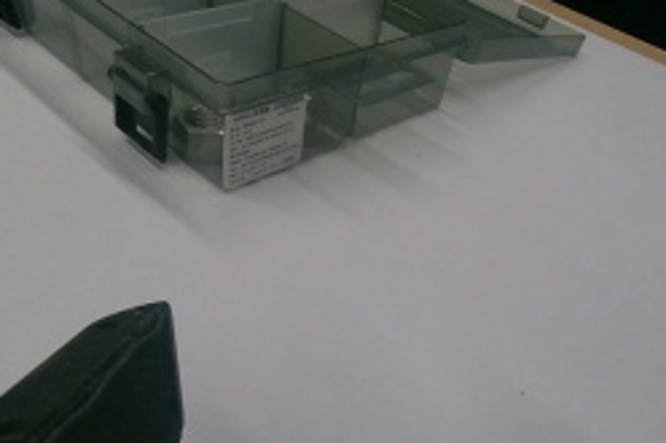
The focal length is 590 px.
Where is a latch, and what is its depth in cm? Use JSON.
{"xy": [140, 84], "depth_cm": 18.9}
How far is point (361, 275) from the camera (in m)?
0.188
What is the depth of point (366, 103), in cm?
23.3
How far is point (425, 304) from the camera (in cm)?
18.4
